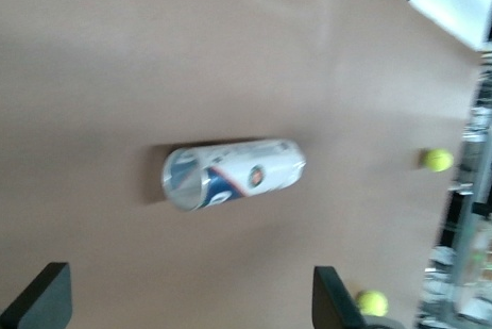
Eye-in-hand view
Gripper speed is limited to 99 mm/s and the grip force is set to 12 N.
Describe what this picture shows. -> A clear labelled tube lies on its side on a plain tan surface, with two yellow-green balls off to the right and dark gripper fingers at the bottom.
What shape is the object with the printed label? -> A cylinder
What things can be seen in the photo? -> A clear tube with a printed label, two yellow-green balls, dark gripper fingers and some blurry clutter at the right edge.
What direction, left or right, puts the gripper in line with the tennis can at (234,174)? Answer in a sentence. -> From the hand's current position, the tennis can at (234,174) is to the right.
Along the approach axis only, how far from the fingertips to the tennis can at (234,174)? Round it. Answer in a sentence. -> In the pointing direction, the distance still to close between the jaws and the tennis can at (234,174) is 36 cm.
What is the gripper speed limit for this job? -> 99 mm/s
